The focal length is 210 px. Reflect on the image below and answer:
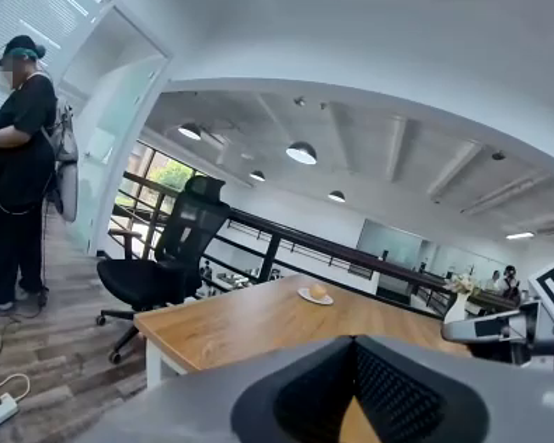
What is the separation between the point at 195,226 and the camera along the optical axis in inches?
59.35

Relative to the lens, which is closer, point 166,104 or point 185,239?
point 185,239

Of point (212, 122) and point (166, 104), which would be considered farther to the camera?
point (212, 122)

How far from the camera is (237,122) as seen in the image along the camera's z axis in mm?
6237

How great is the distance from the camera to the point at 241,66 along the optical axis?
1.94 meters

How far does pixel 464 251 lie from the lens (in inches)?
185.61

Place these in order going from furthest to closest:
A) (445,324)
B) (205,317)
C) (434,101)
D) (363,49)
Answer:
1. (363,49)
2. (434,101)
3. (205,317)
4. (445,324)

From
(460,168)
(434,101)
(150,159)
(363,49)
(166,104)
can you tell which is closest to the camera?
(434,101)

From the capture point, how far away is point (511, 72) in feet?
2.73

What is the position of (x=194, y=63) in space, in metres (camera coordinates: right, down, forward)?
(-1.119, -1.888, 2.338)

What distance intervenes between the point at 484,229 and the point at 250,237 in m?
7.95

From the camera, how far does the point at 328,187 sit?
6970 mm

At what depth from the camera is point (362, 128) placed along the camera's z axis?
4.31m

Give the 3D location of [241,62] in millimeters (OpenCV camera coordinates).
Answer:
(-448, -1609, 1966)

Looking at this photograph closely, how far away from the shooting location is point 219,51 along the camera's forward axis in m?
2.21

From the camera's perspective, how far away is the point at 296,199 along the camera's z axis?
24.712ft

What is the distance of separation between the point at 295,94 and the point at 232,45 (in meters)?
1.19

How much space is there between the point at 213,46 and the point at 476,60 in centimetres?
283.8

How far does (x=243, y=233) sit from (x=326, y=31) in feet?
22.18

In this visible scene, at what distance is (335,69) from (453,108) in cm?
98.1

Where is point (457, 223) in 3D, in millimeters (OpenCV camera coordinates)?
(5475, 34, 4937)

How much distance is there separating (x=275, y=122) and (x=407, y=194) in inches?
177.46
